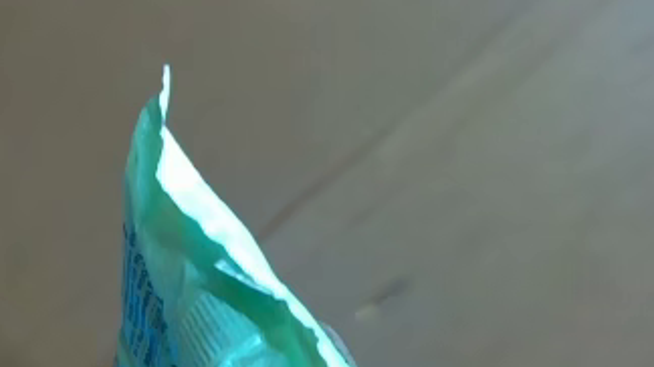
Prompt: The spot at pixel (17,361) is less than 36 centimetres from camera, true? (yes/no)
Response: yes

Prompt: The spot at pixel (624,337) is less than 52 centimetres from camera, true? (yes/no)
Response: yes

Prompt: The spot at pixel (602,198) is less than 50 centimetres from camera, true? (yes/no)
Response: yes

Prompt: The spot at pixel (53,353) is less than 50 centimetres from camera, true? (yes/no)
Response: yes

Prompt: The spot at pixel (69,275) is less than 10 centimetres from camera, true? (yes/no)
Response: no

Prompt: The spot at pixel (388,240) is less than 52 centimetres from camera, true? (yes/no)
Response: yes

